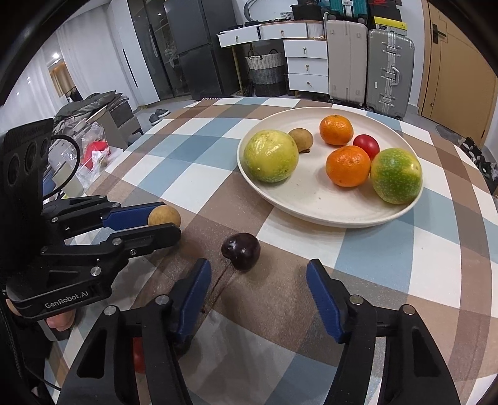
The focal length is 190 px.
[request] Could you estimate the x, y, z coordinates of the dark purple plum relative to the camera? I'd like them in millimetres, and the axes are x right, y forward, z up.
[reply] [-11, 124, -24]
